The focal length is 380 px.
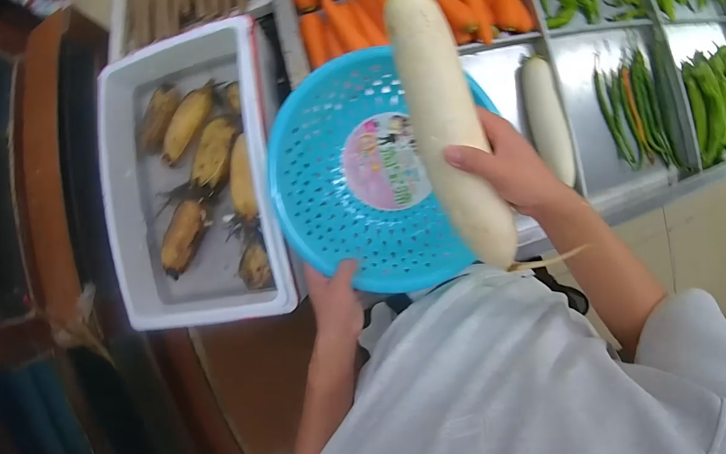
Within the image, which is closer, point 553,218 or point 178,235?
point 553,218

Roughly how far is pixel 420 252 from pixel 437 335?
0.569 ft

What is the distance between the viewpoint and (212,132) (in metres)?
0.66

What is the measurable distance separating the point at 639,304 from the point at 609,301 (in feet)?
0.11

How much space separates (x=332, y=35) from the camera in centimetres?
66.6

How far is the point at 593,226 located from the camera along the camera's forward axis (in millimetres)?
317

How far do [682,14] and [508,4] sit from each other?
546mm

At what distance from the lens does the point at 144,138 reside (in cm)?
67.2

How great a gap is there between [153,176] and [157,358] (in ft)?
3.43

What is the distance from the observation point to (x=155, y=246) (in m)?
0.68

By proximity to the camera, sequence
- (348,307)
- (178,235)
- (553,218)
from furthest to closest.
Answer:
1. (178,235)
2. (348,307)
3. (553,218)

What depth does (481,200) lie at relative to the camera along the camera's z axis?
0.33m

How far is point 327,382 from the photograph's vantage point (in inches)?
17.70

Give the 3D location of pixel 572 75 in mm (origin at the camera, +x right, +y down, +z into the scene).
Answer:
(451, -327, 688)

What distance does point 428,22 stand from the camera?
0.28 m

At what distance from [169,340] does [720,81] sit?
83.53 inches

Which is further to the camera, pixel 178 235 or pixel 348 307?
pixel 178 235

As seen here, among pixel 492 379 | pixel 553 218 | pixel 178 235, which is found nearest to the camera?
pixel 492 379

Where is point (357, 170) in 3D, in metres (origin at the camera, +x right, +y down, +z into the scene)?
(-0.009, -0.086, 0.580)

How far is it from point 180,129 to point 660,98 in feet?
3.58

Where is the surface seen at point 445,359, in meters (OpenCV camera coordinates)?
(0.078, 0.132, 0.353)

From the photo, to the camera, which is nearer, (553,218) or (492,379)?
(492,379)

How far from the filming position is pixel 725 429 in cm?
12.8
